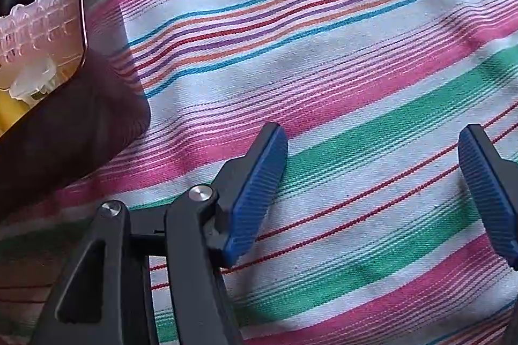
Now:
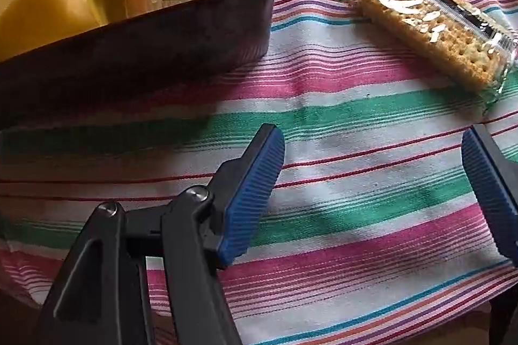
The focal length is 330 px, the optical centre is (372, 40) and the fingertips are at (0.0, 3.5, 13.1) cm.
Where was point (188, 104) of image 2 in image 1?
[86, 203]
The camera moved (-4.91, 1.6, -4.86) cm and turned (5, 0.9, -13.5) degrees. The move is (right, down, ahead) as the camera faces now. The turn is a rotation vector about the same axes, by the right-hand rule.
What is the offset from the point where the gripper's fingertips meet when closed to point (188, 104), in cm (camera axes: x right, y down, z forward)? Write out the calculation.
In image 1: (86, 203)
Lens distortion: too large to triangulate
Estimated depth ≈ 12.5 cm
Right of the camera ≈ -8.0 cm
Down from the camera ≈ 2.8 cm
Offset = (right, down, depth) - fingertips = (-8.0, 2.8, 12.5) - (0.0, 3.5, 13.1) = (-8.0, -0.7, -0.6) cm
Between the fingers? no
